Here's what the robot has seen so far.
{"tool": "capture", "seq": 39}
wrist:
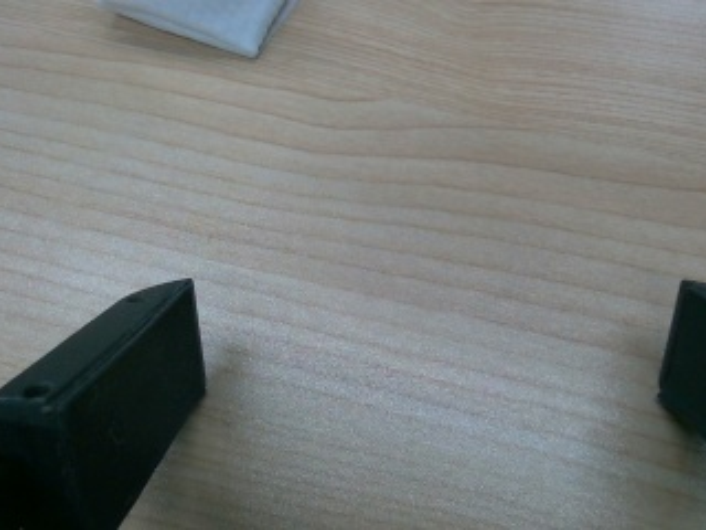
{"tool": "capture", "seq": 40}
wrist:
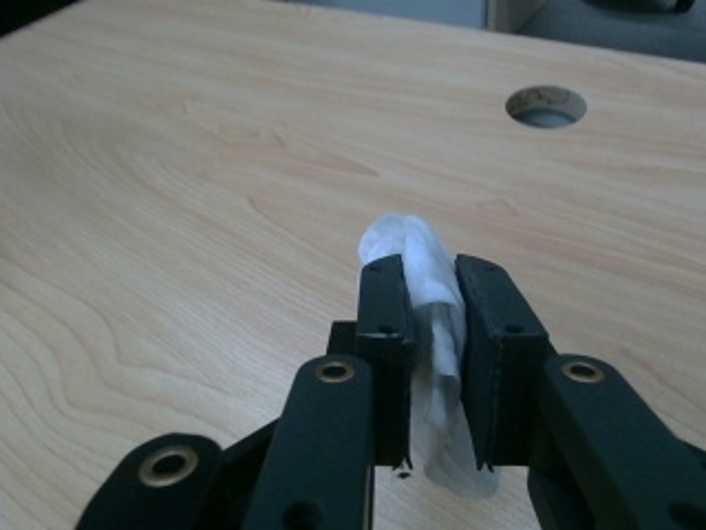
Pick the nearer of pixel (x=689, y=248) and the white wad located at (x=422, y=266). The white wad located at (x=422, y=266)
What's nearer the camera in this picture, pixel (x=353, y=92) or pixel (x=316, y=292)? Pixel (x=316, y=292)
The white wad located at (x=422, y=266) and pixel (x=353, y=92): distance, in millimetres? 272 millimetres
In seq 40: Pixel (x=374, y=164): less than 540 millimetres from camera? Yes
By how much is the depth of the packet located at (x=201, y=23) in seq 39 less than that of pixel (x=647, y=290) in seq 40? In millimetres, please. 61 millimetres
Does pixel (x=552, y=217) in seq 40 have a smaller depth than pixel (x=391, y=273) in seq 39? No
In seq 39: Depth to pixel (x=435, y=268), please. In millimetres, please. 112 millimetres
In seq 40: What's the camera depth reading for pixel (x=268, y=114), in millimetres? 345 millimetres
